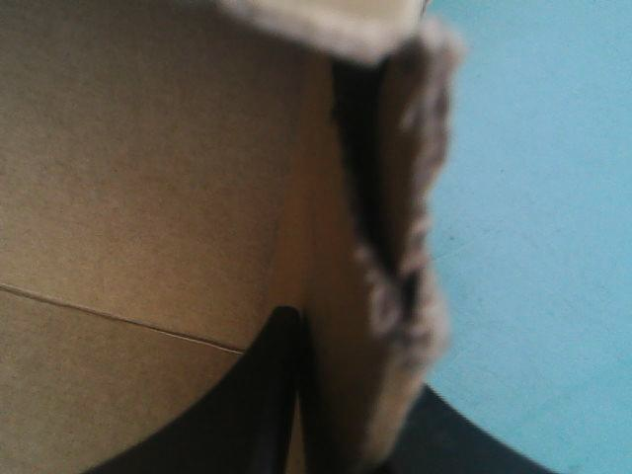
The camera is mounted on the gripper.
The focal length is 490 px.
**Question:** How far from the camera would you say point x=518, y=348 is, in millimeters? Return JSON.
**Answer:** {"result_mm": 222}

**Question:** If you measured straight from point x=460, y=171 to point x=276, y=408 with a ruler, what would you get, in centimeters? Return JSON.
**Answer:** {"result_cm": 17.1}

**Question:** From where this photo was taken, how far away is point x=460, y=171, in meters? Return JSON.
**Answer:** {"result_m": 0.224}

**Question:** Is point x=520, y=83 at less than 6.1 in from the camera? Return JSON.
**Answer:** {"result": false}

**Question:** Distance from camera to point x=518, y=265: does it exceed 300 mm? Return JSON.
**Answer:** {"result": false}

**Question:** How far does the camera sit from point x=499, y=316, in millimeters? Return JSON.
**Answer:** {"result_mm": 222}

